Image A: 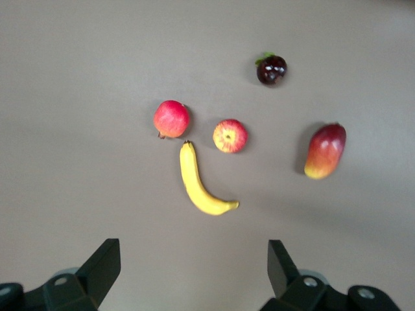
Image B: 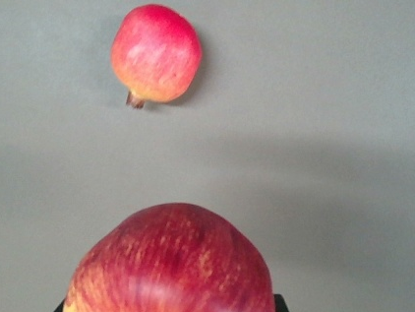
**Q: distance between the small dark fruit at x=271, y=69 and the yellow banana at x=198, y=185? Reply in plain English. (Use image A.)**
It's about 290 millimeters.

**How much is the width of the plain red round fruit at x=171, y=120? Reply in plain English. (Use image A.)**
roughly 72 millimeters

